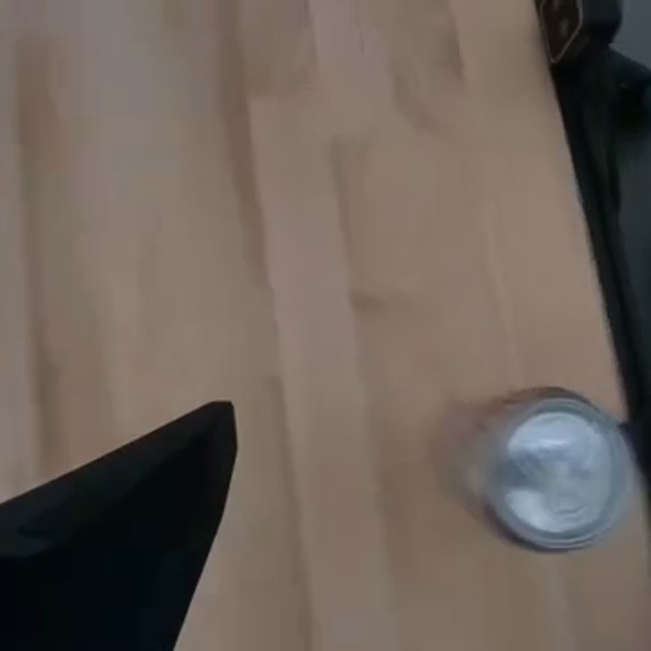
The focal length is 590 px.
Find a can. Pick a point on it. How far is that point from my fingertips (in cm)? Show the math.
Where the fingertips would meet: at (448, 434), depth ≈ 11.0 cm
Can: at (548, 471), depth ≈ 22.4 cm
Ahead = object depth - fingertip depth = 22.4 - 11.0 = 11.4 cm
Right of the fingertips ≈ 4.9 cm
Down from the fingertips ≈ 3.4 cm
Total distance = √(ahead² + right² + down²) = √(11.4² + 4.9² + 3.4²) = 12.9 cm
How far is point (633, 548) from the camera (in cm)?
34.1
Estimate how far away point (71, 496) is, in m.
0.067
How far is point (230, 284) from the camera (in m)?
0.349
